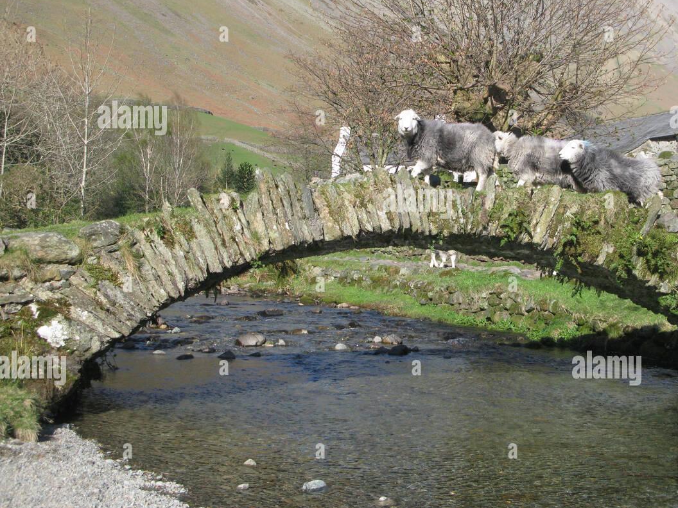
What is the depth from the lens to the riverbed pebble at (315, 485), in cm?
639.1
